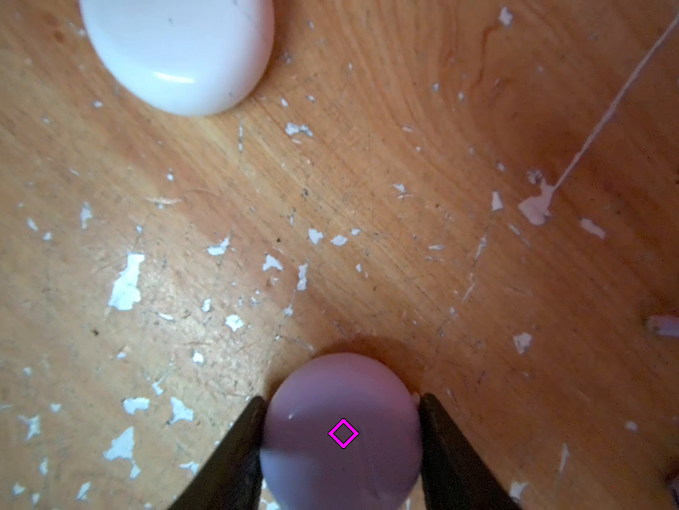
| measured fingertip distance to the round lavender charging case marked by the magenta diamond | 1.4 cm |
